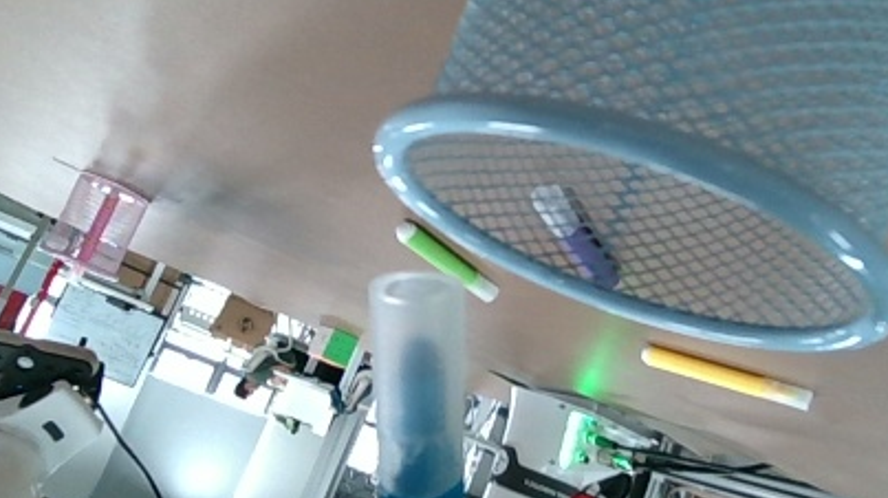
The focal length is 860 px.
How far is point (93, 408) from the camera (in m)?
0.73
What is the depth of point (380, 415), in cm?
14.3
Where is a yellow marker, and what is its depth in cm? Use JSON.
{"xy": [664, 360], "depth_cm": 67.3}
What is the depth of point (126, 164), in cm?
78.6
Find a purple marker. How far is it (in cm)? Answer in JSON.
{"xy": [556, 201], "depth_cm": 17.9}
